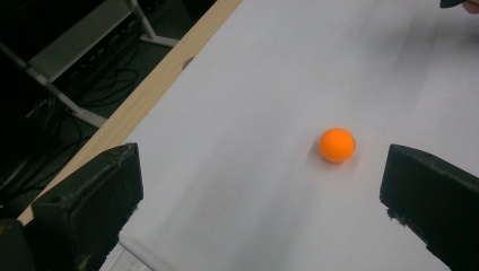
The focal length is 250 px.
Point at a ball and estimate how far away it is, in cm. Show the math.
Position in the image: (336, 145)
Edges: (336, 128), (336, 163)
Size in pixels = 163 - 128 = 35 px
True size ≈ 4.0 cm
Depth = focal length * true size / size in pixels = 250 * 4.0 / 35 = 28.6 cm
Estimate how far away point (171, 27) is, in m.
1.934
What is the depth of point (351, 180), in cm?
28.6
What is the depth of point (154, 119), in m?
0.418
